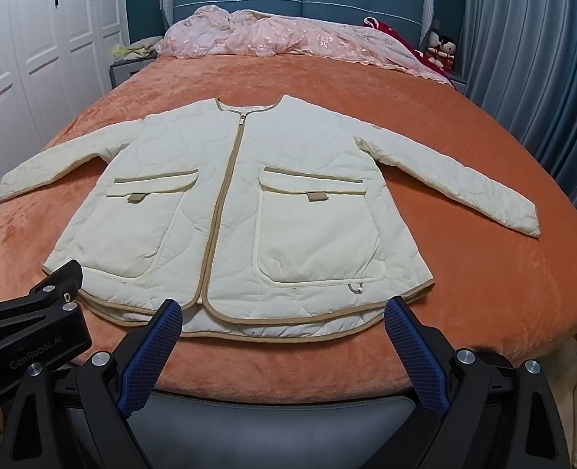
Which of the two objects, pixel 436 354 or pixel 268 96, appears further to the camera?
pixel 268 96

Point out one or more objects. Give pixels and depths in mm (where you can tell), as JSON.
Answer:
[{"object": "white wardrobe", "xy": [22, 68]}, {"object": "cream quilted jacket", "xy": [239, 216], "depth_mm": 375}, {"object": "bed", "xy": [500, 285], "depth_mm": 336}, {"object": "pink quilt", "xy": [283, 37], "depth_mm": 1153}]

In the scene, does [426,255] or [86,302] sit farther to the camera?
[426,255]

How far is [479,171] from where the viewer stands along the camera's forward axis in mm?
547

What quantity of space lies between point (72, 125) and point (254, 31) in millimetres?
1065

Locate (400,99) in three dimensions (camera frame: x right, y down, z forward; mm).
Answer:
(410, -486, 828)

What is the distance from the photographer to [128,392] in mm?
63

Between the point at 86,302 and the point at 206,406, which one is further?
the point at 86,302

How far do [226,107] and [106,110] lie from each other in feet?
1.463

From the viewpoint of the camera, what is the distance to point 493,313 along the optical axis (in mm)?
305

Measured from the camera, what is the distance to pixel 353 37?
1194 millimetres

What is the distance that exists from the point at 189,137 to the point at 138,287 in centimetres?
36.2

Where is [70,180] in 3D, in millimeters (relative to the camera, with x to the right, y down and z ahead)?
(-476, -116, 438)

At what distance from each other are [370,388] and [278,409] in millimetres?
103

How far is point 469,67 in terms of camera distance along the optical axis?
57.96 inches

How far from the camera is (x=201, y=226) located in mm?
358

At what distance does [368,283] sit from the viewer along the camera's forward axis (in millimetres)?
314

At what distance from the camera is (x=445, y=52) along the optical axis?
1.538 m
